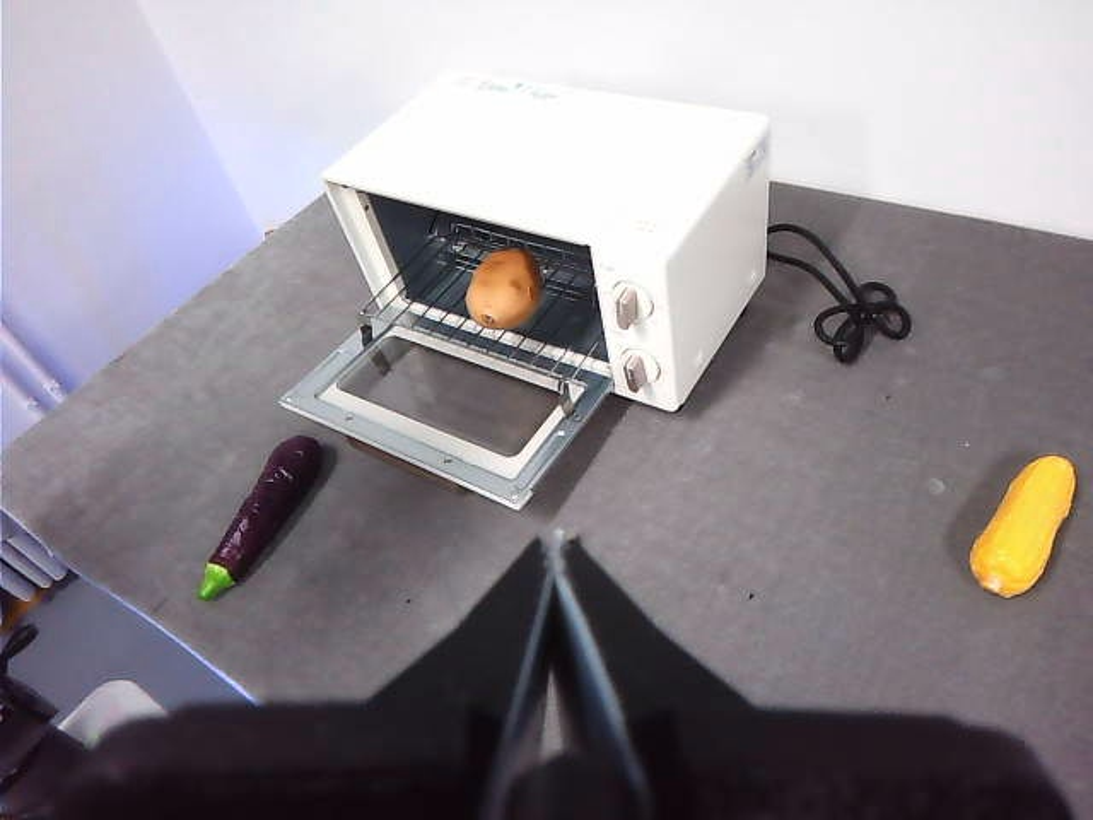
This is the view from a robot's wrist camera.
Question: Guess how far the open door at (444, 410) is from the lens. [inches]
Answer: 30.7 inches.

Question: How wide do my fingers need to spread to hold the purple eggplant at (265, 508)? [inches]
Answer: 1.6 inches.

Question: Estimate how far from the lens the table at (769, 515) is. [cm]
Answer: 64.2 centimeters.

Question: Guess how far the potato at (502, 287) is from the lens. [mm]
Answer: 676 millimeters.

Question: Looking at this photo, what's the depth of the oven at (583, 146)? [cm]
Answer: 67.8 centimeters.

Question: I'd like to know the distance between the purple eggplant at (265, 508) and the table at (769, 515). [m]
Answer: 0.440 meters.

